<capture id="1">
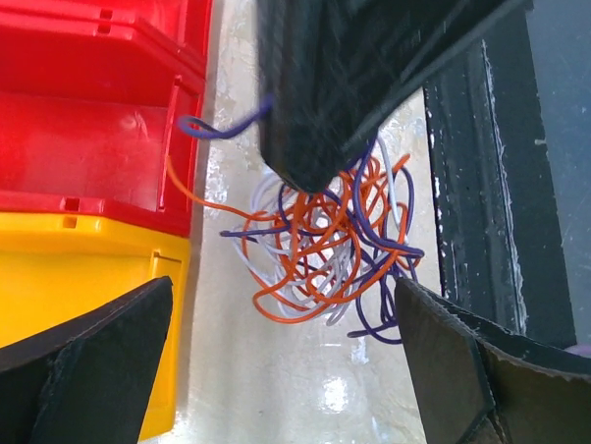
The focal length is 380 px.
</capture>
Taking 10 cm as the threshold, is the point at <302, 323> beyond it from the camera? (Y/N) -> Y
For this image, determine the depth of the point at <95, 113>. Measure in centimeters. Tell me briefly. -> It's about 30.2 cm away.
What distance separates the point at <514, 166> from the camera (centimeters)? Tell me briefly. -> It's roughly 33.4 cm from the lens.
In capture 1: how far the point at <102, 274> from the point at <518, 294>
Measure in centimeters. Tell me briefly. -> My estimate is 32.3 cm.
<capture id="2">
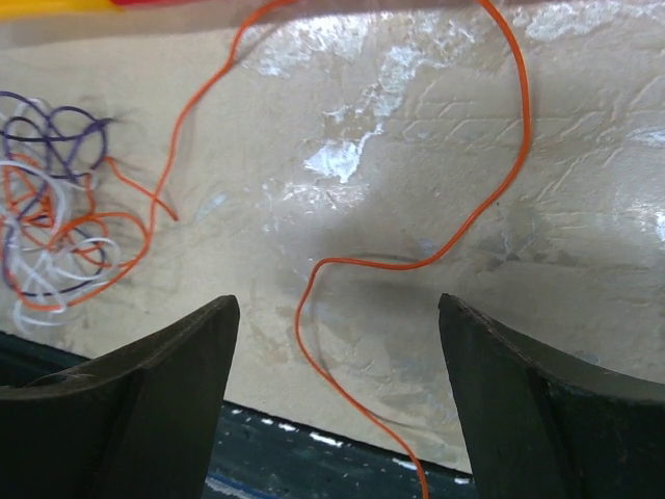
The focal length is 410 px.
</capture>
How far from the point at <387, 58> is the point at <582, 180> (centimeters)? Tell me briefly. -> ~7.5 cm
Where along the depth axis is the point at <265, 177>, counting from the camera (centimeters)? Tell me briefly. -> I'd say 17.4 cm.
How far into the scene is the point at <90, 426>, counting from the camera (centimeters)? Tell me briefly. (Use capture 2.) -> That's 6.2 cm.
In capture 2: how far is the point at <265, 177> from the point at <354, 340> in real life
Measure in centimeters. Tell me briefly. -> About 8.2 cm.
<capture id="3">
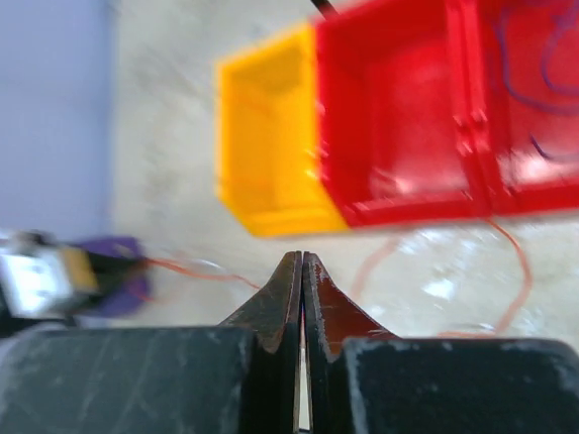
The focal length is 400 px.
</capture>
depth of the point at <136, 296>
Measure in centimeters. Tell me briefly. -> The point at <136, 296> sits about 58.6 cm away.
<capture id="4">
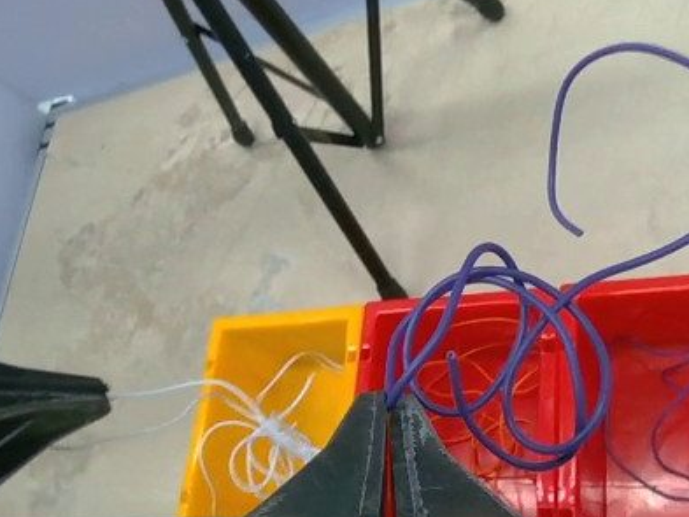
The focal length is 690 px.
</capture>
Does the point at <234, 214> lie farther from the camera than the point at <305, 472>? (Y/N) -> Y
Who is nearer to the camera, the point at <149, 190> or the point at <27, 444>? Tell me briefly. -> The point at <27, 444> is nearer the lens.
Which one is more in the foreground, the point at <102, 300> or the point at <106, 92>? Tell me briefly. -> The point at <102, 300> is closer to the camera.
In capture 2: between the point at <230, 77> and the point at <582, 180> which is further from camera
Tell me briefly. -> Looks like the point at <230, 77>.
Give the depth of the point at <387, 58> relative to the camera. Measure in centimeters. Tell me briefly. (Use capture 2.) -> 13.8 cm from the camera.
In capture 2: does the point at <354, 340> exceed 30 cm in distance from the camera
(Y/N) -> N
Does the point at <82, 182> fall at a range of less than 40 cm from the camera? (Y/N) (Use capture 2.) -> Y
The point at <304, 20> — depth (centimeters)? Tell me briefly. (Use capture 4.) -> Its depth is about 70.6 cm.
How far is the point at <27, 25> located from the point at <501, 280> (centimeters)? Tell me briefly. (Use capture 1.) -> The distance is about 37.6 cm.
